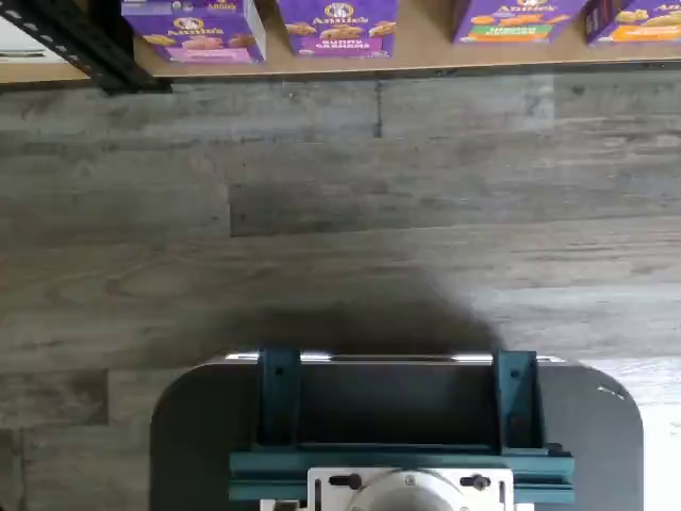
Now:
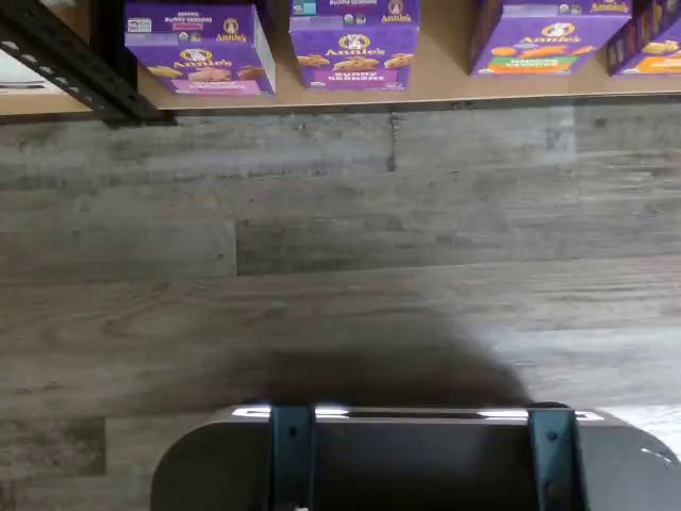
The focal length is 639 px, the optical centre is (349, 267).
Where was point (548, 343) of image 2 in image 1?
[525, 300]
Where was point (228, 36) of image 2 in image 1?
[219, 5]
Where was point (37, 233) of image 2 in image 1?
[40, 197]
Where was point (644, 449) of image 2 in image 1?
[600, 388]
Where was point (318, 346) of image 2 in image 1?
[308, 304]
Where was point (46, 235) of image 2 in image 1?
[48, 199]
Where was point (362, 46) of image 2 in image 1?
[346, 14]
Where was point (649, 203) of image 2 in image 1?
[623, 167]
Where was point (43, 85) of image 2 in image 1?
[43, 54]
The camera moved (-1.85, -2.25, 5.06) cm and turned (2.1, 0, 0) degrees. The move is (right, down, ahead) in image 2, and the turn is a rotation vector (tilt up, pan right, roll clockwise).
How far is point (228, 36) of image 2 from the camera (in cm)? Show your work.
Match in image 1: (219, 5)
Lens distortion: small
With the camera's turn undone = (219, 5) rotated by (-2.1, 0, 0) degrees = (221, 32)
Parallax in x = 221 - 228 = -7 px, too small to triangulate
Estimated depth ≈ 68.2 cm
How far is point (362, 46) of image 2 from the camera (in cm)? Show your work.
Match in image 1: (346, 14)
Lens distortion: small
With the camera's turn undone = (346, 14) rotated by (-2.1, 0, 0) degrees = (346, 41)
Parallax in x = 346 - 362 = -16 px
Pixels from centre = 346 - 349 = -3 px
Depth = (focal length × move right - pixels from centre × move ahead) / parallax = (639 × (-1.85) - (-3) × 5.06) / (-16) = (-1182.15 - (-15.18)) / (-16) = -1166.97 / (-16) = 72.9 cm
